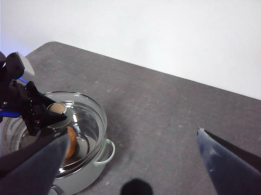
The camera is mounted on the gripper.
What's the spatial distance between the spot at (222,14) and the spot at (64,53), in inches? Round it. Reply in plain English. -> The spot at (222,14) and the spot at (64,53) sit about 30 in from each other.
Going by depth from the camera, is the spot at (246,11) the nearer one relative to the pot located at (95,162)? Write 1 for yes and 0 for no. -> 0
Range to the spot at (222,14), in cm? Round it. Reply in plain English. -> The spot at (222,14) has a depth from the camera of 64 cm.
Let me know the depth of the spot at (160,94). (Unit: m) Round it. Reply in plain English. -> The spot at (160,94) lies at roughly 0.79 m from the camera.
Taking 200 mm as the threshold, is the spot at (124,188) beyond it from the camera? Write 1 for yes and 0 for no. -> 1
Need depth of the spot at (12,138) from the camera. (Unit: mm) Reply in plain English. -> In camera coordinates, the spot at (12,138) has a depth of 465 mm.
